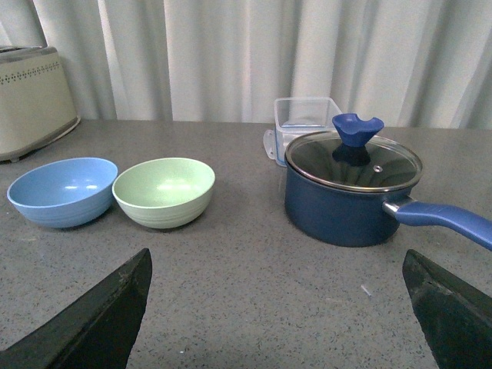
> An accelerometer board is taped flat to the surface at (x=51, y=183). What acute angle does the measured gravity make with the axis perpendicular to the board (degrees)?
55
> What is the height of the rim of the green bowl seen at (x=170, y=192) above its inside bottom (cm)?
5.3
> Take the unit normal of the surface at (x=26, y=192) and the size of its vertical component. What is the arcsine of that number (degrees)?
29
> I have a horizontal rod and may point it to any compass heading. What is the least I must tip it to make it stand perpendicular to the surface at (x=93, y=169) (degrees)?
27
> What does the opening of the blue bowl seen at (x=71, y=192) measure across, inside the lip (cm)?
13.1
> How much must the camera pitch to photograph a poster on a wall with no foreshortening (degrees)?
30
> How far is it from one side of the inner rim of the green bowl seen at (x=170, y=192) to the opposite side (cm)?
12.9
